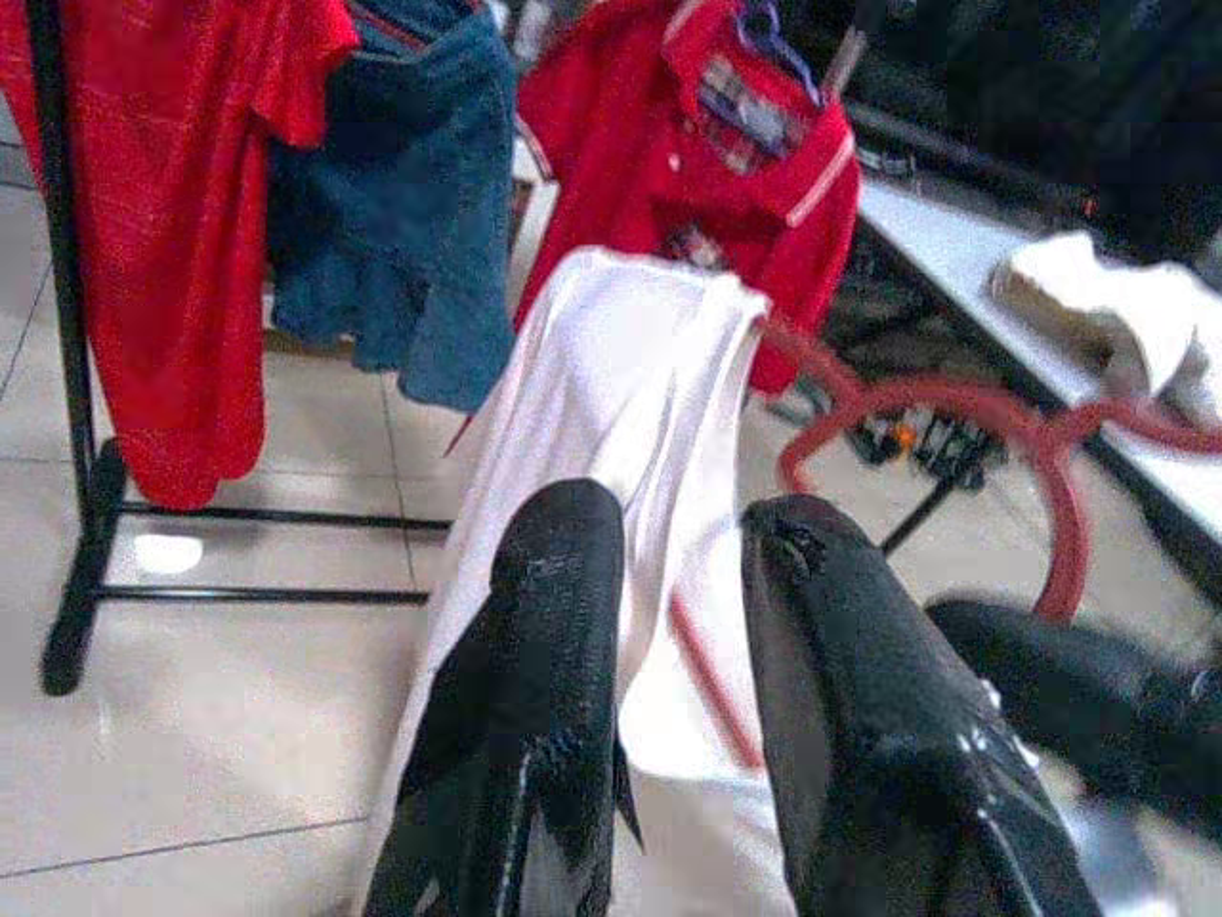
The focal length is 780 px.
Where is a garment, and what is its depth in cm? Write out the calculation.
Location: (617, 123)
Edges: (544, 163), (855, 165)
Size in the image = √((855 − 544)² + (165 − 163)²) = 311 px
Actual size ≈ 32.2 cm
Distance from the camera = focal length × actual size / size in the image = 780 × 32.2 / 311 = 80.8 cm
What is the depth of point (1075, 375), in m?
0.674
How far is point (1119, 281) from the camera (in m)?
0.702
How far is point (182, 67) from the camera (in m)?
0.554
